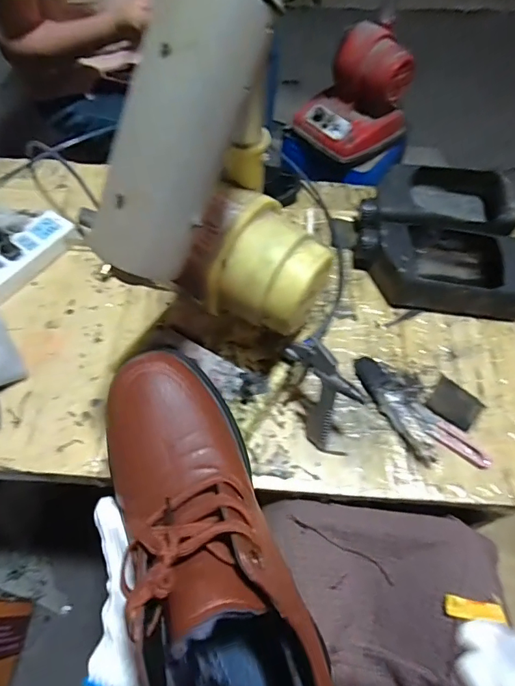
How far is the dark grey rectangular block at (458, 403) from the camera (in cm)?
55.1
